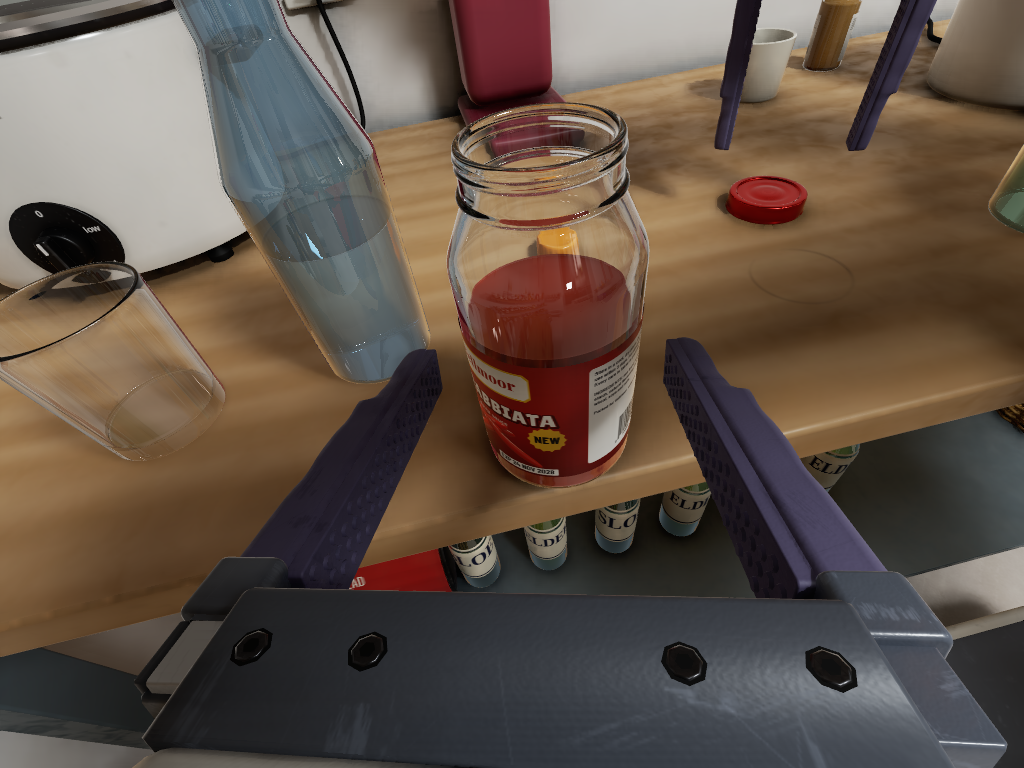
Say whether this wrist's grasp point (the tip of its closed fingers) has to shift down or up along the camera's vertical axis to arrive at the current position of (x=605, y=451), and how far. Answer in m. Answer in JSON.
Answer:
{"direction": "down", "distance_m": 0.039}

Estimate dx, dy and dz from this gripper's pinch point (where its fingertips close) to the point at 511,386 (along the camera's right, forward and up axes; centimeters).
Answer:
(-1.4, 1.2, -0.8)

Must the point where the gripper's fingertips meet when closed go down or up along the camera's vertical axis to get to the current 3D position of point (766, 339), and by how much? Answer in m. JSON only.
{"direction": "up", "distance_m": 0.021}

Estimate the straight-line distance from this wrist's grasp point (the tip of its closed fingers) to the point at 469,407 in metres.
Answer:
0.120

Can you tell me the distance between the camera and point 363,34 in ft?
1.886

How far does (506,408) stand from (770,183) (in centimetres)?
35.0

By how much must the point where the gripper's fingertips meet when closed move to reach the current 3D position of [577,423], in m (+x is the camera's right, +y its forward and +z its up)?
(0.014, 0.024, -0.023)

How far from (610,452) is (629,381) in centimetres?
4.3

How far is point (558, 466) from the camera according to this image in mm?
215

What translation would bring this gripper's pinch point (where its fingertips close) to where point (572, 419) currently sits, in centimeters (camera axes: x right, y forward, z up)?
(1.1, 2.1, -2.2)

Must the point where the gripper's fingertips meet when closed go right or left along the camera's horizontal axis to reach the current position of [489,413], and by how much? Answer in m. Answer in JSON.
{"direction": "left", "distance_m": 0.024}

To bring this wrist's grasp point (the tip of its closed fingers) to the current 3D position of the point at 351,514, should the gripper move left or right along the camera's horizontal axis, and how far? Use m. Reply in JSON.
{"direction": "left", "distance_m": 0.048}

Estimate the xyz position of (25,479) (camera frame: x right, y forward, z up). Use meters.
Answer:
(-0.296, 0.281, -0.058)

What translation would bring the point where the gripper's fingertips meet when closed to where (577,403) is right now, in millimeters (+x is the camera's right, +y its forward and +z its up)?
(13, 15, -15)

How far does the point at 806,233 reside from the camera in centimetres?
36.0

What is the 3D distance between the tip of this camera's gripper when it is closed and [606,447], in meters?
0.067

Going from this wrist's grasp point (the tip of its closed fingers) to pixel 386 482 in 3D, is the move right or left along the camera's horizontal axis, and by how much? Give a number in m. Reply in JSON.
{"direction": "left", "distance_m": 0.045}

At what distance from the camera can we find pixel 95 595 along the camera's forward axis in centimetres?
22.5

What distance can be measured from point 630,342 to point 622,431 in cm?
5.9

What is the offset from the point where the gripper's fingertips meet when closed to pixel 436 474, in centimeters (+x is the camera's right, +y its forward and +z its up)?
(-5.4, 8.2, -5.6)
